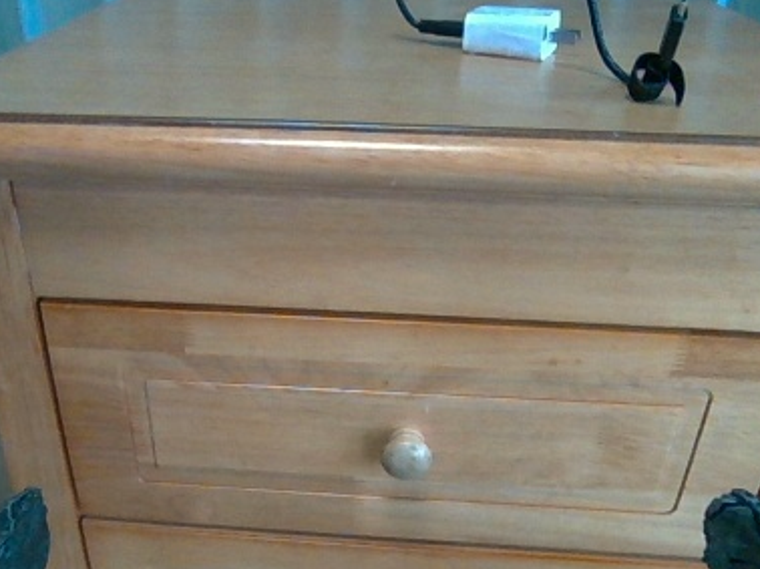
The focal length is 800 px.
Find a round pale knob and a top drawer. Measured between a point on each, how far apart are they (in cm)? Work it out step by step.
Round pale knob: at (409, 459), depth ≈ 39.2 cm
Top drawer: at (676, 268), depth ≈ 34.5 cm
Offset in the image plane ≈ 14.2 cm
Depth offset = 39.2 - 34.5 = 4.7 cm
Distance = sqrt(offset in the image plane^2 + depth offset^2) = sqrt(14.2^2 + 4.7^2) = 15.0 cm
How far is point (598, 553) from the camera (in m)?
0.442
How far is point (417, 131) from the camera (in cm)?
32.1
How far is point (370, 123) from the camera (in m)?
0.325
